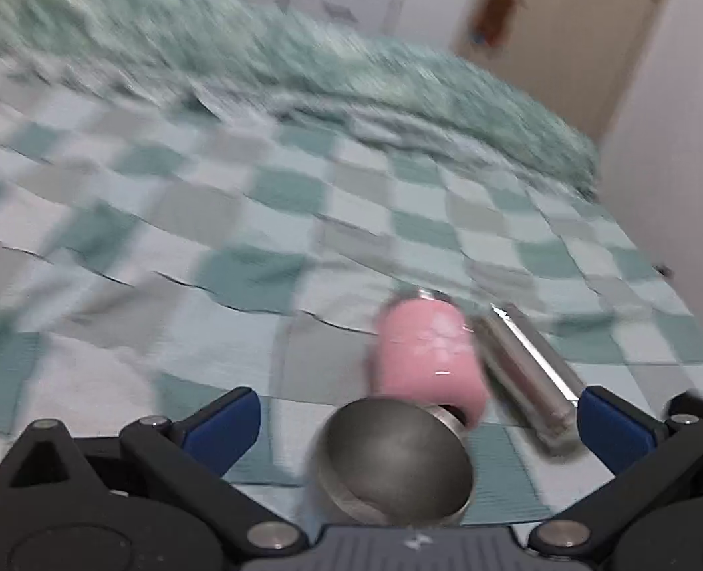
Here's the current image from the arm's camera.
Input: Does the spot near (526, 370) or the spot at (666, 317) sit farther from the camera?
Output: It would be the spot at (666, 317).
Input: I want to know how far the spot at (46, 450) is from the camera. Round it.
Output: I'd say 8 centimeters.
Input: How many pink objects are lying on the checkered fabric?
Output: One
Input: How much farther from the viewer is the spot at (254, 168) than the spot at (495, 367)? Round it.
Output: Roughly 23 centimeters farther from the camera.
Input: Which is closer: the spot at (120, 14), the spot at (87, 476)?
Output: The spot at (87, 476) is in front.
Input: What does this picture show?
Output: A black gripper with blue pads is over a bed with a green, grey and white checkered sheet, near a metallic cup-like object, a pink cylindrical object and a shiny silver cylinder.
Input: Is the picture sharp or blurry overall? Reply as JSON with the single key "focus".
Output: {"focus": "blurry"}
